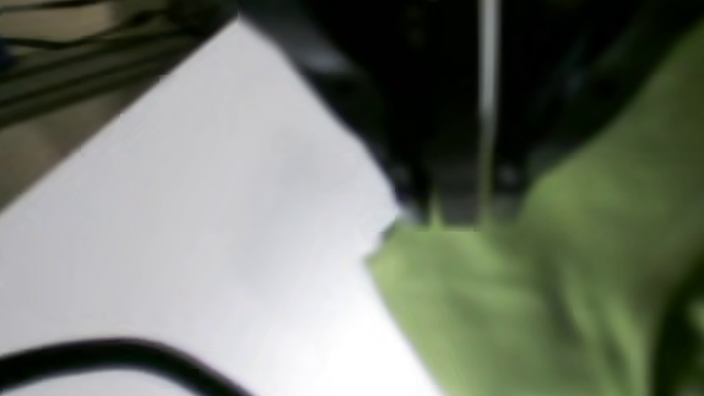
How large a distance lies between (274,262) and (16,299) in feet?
0.663

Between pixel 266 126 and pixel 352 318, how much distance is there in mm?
87

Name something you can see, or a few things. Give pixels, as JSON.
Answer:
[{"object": "black cable", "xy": [93, 357]}]

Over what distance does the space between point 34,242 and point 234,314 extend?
13.9cm

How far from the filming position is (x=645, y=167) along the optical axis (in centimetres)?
17.6

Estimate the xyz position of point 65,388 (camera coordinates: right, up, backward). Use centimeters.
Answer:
(-15.5, -10.3, -42.3)

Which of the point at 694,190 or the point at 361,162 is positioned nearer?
the point at 694,190

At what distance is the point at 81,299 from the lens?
1.266ft

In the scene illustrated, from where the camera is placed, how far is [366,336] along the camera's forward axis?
0.895 feet

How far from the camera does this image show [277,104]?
0.258 metres

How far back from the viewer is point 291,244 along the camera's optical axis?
0.281m

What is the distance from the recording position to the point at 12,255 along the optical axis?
411 mm

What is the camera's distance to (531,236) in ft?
0.683

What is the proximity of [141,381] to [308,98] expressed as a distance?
7.95 inches

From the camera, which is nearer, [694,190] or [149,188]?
[694,190]

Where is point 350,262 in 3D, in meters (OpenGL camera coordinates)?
(-0.002, -0.027, -0.265)

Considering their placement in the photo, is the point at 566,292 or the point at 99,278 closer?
the point at 566,292

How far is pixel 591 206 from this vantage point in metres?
0.191
